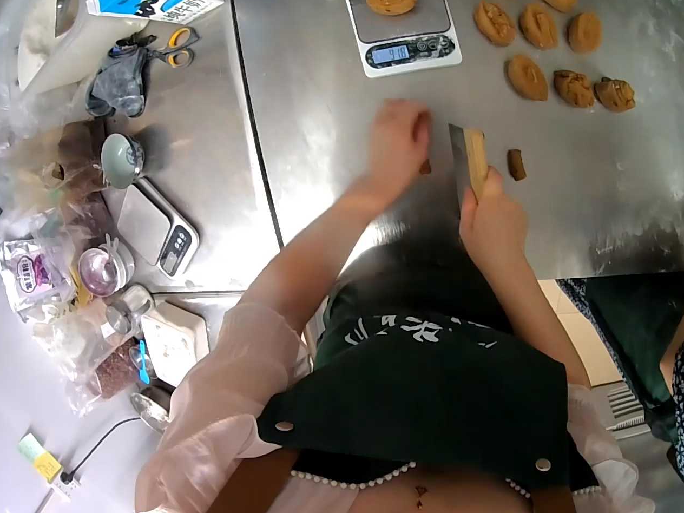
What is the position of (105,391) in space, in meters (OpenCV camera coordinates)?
(-0.660, 0.355, 0.691)

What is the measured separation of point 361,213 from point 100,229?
2.107 ft

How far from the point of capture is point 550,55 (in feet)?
1.109

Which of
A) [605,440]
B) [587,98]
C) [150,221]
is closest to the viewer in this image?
[605,440]

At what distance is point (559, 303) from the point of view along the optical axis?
126.5 cm

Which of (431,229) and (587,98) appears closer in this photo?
(587,98)

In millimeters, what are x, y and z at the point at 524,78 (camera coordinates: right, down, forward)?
(232, -237, 341)

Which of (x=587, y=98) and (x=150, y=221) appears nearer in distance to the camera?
(x=587, y=98)

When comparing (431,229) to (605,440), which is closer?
(605,440)

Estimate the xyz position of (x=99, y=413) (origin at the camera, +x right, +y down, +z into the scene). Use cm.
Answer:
(-83.0, 50.9, 80.9)

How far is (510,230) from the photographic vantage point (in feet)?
1.083

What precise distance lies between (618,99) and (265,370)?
0.549 metres

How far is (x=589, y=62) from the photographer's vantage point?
312 millimetres

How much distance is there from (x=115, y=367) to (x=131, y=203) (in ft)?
1.568

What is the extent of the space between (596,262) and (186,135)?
74.5 centimetres

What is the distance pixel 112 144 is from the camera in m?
0.510

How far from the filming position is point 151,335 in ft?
2.172

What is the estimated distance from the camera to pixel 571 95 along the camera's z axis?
33.1 centimetres

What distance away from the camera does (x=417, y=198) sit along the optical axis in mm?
501

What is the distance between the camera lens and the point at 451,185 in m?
0.474

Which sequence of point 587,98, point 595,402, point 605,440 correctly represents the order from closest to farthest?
1. point 605,440
2. point 587,98
3. point 595,402

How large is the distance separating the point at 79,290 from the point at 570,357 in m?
0.925

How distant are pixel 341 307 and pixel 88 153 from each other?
58.4 centimetres
